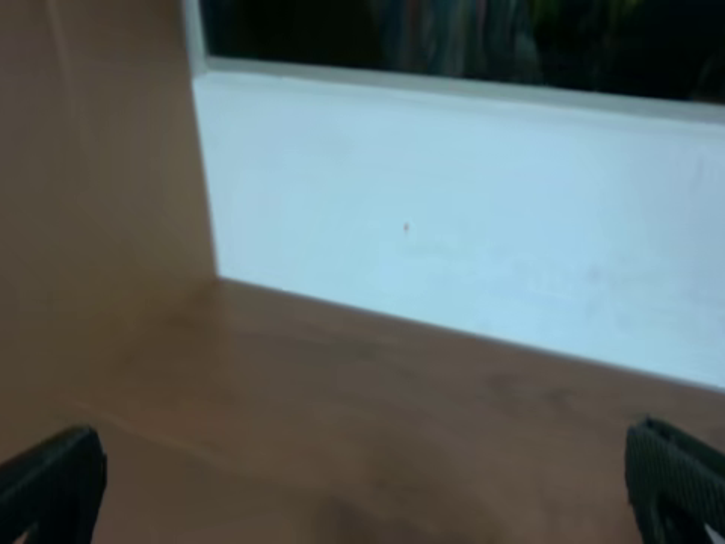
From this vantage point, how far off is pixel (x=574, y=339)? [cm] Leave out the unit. 71.7
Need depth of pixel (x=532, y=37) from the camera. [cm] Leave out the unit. 59.4
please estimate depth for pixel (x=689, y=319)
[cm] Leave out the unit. 64.4
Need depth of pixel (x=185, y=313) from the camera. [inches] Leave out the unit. 32.0
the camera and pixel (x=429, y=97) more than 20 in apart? Yes.
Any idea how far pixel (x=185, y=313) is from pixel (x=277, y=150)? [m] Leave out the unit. 0.306
